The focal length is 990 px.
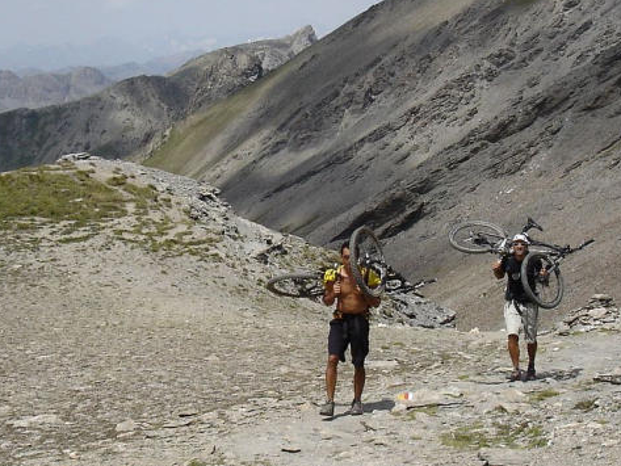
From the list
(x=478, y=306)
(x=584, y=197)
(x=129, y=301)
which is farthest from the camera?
(x=584, y=197)

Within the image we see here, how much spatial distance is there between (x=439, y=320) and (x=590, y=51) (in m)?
41.5

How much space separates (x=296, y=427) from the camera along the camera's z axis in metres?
15.9

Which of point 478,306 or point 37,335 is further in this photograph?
point 478,306

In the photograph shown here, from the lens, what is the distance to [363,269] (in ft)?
54.8

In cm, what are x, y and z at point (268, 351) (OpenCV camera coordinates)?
(-97, 270, 2256)

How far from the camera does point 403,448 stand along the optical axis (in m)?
14.5

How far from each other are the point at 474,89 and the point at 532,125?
1097cm

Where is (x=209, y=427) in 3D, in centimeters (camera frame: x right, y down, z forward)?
(-168, 322, 1630)

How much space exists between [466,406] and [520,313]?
244 centimetres

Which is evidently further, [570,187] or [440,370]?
[570,187]

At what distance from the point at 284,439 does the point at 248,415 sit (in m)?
1.86

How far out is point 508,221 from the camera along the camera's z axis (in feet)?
187

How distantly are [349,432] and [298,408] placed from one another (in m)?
1.86

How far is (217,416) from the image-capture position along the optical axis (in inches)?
668

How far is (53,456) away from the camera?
1508cm

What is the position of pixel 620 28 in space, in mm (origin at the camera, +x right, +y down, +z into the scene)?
(22416, -14828, 72996)

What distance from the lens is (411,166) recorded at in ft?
243

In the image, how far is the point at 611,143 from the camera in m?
60.7

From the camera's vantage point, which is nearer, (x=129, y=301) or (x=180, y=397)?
(x=180, y=397)

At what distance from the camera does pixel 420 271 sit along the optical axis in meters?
53.5

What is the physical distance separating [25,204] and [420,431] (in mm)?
25485

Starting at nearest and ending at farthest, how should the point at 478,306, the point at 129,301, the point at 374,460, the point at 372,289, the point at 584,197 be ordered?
the point at 374,460 < the point at 372,289 < the point at 129,301 < the point at 478,306 < the point at 584,197
